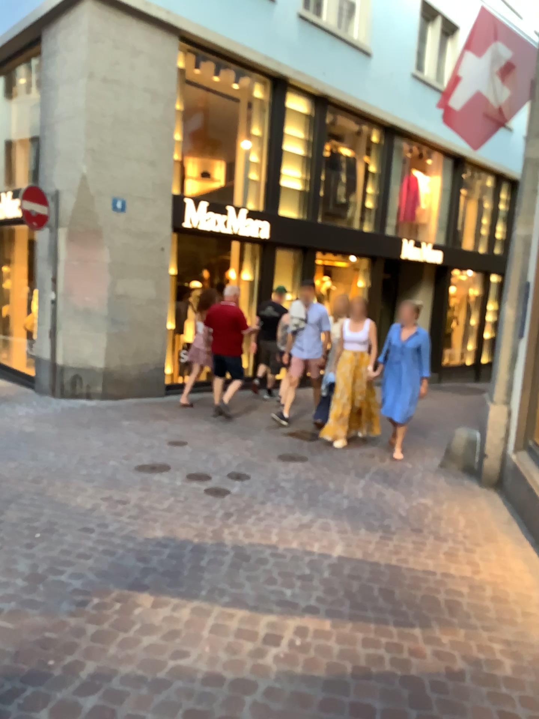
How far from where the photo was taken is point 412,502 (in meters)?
4.32

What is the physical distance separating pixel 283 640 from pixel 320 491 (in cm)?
214

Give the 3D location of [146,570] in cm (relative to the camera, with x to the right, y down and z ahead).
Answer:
(-60, 108, 290)

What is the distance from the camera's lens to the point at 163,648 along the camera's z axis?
2234 mm

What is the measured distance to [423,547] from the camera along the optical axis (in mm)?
3457

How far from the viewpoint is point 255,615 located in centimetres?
254

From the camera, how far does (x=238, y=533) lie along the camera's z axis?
348 cm

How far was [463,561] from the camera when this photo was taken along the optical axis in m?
3.29

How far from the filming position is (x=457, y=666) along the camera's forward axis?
225 cm

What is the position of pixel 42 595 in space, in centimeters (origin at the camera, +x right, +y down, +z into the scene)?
(-99, 106, 256)

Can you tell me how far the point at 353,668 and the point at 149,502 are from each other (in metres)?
2.03

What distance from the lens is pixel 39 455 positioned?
4.80 metres

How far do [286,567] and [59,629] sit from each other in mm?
1180

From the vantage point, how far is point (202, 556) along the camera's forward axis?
10.2ft

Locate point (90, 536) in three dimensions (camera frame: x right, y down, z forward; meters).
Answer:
(-0.99, 1.02, 3.24)
